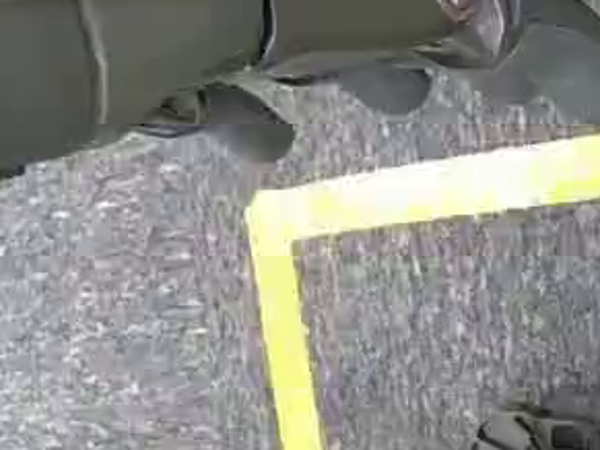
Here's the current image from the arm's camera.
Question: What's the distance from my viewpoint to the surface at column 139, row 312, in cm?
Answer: 87.8

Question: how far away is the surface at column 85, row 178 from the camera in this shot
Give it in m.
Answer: 0.906

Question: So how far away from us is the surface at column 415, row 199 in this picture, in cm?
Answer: 70.3

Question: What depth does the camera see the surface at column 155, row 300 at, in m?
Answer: 0.866

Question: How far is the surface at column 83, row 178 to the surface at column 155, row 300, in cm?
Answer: 14.4

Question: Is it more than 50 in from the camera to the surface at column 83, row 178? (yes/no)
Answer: no

